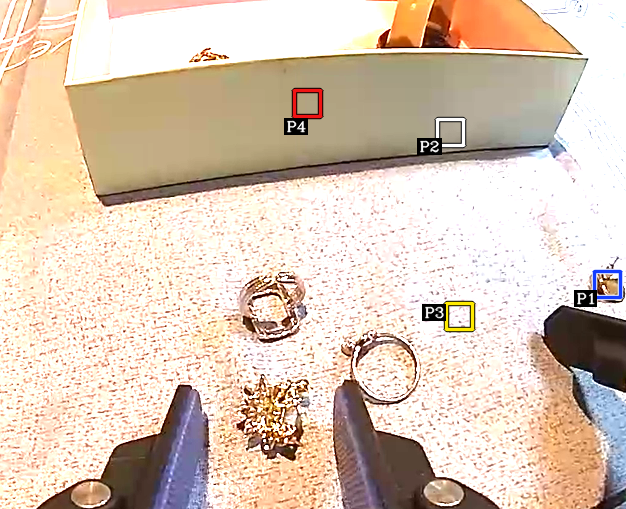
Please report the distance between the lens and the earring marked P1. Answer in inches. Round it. 7 inches
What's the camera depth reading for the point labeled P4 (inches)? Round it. 7 inches
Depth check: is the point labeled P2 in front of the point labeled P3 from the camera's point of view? No
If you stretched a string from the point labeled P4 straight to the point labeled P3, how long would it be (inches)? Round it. 3 inches
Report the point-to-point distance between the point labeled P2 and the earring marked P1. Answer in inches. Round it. 3 inches
